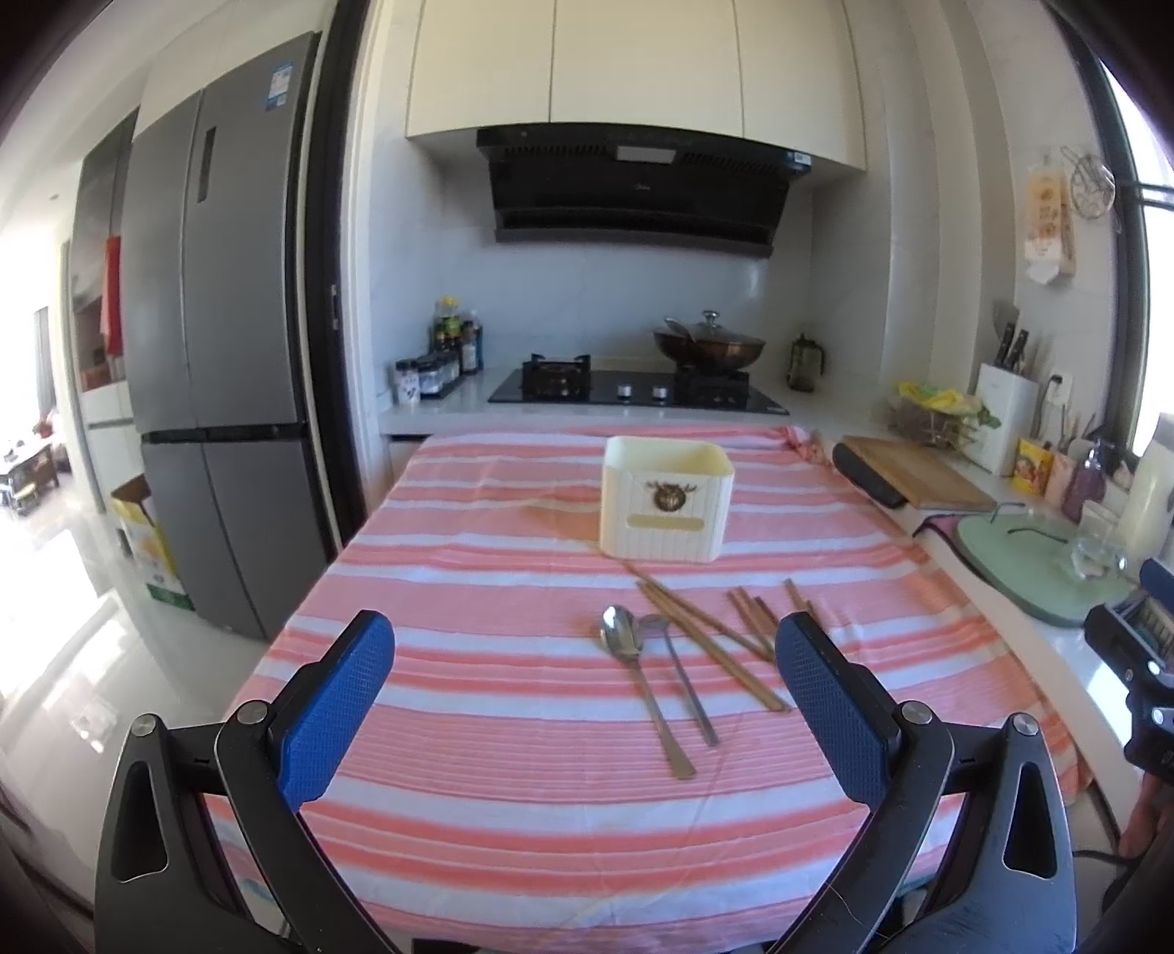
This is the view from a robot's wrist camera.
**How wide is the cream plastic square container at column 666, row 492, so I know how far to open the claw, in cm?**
15.7 centimetres

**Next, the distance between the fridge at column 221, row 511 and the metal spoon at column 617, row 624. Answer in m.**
1.272 metres

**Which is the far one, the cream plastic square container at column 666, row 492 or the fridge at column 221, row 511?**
The fridge

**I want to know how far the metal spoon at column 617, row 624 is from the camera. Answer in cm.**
43.8 centimetres

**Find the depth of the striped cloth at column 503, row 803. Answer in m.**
0.269 metres

